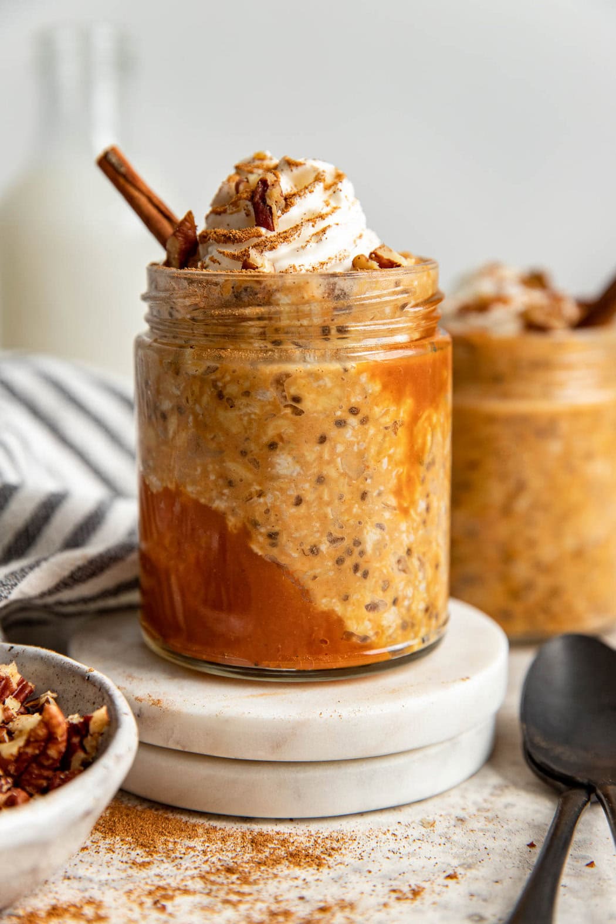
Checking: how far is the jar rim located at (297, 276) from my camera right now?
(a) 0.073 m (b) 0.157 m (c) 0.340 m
(c) 0.340 m

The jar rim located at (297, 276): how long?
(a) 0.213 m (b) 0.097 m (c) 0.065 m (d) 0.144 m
(c) 0.065 m

